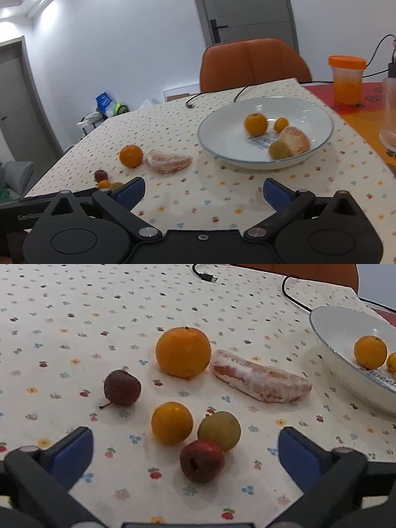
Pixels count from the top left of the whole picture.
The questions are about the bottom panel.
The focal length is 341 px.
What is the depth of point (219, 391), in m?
0.264
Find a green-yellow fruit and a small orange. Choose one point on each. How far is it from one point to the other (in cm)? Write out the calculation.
Green-yellow fruit: pixel (219, 431), depth ≈ 19.4 cm
Small orange: pixel (172, 422), depth ≈ 19.7 cm
Offset across the image ≈ 2.8 cm
Depth offset = 19.7 − 19.4 = 0.3 cm
Distance = √(offset across the image² + depth offset²) = √(2.8² + 0.3²) = 2.8 cm
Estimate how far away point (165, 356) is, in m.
0.259
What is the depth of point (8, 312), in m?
0.299
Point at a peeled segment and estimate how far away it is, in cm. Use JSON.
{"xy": [262, 382], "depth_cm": 25.7}
